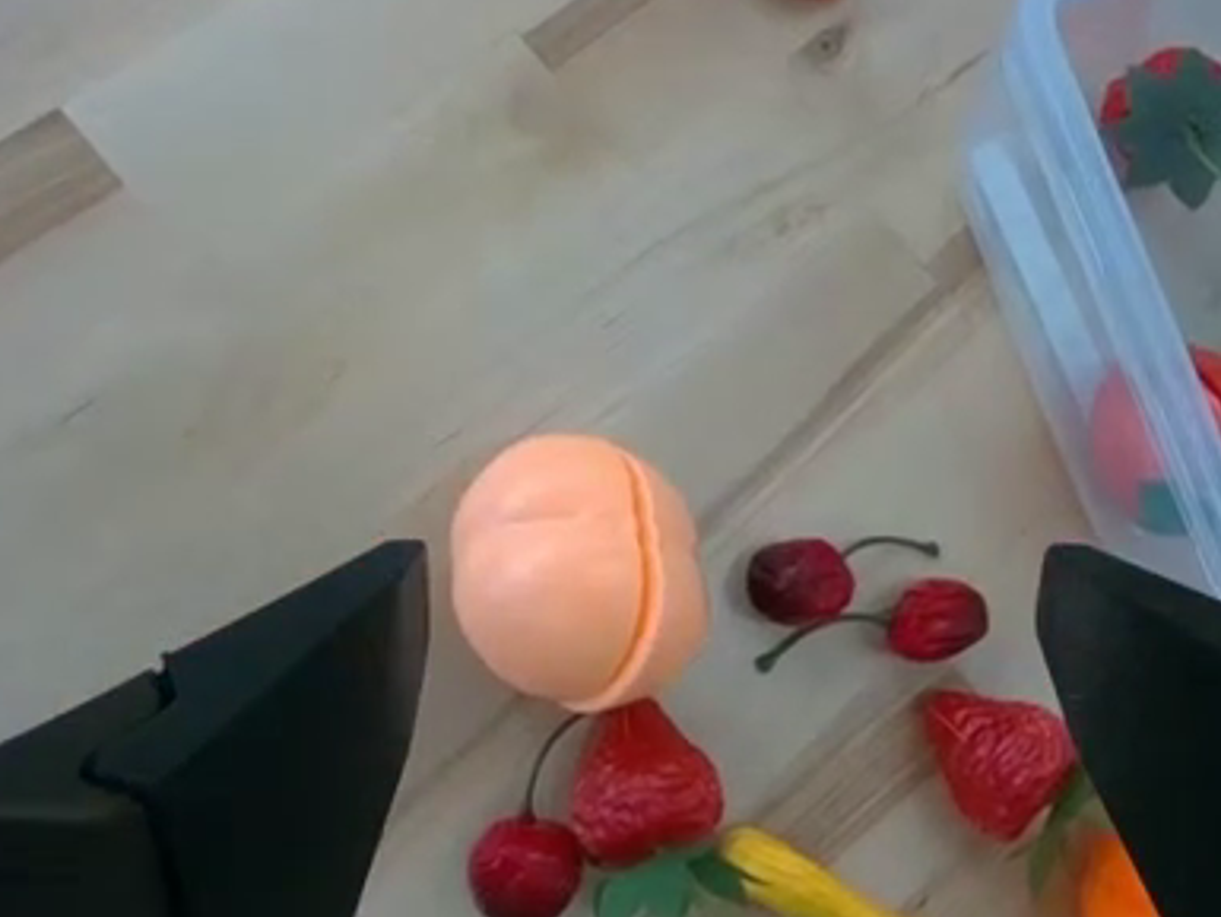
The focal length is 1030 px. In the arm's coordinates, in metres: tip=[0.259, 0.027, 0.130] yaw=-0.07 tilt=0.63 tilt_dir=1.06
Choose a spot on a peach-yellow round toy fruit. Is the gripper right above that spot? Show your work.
Peach-yellow round toy fruit: at (578, 569)
Going straight down, the gripper lands at: (564, 604)
Offset right in the image ≈ 0.003 m
Offset up in the image ≈ 0.006 m
Image right, in the arm's axes = (cos(yaw), sin(yaw)) = (cos(-0.07), sin(-0.07)) = (0.998, -0.070)
Image up, in the arm's axes = (-sin(yaw), cos(yaw)) = (0.070, 0.998)
Move = offset right · image right + offset up · image up = 0.003 · (0.998, -0.070) + 0.006 · (0.070, 0.998) = (0.003, 0.006) m
Target = tip + move = (0.259, 0.027) + (0.003, 0.006) = (0.262, 0.033) m
Length of the move = √(0.003² + 0.006²) = 0.007 m
Lined up (within 0.02 m)? 0.007 < 0.02, so yes
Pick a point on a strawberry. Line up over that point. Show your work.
Strawberry: at (1000, 740)
Going straight down, the gripper lands at: (564, 604)
Offset right in the image ≈ 0.104 m
Offset up in the image ≈ -0.029 m
Image right, in the arm's axes = (cos(yaw), sin(yaw)) = (cos(-0.07), sin(-0.07)) = (0.998, -0.070)
Image up, in the arm's axes = (-sin(yaw), cos(yaw)) = (0.070, 0.998)
Move = offset right · image right + offset up · image up = 0.104 · (0.998, -0.070) + (-0.029) · (0.070, 0.998) = (0.102, -0.036) m
Target = tip + move = (0.259, 0.027) + (0.102, -0.036) = (0.361, -0.009) m
Length of the move = √(0.102² + (-0.036)²) = 0.108 m
Already lined up (within 0.02 m)? 0.108 ≥ 0.02, so no
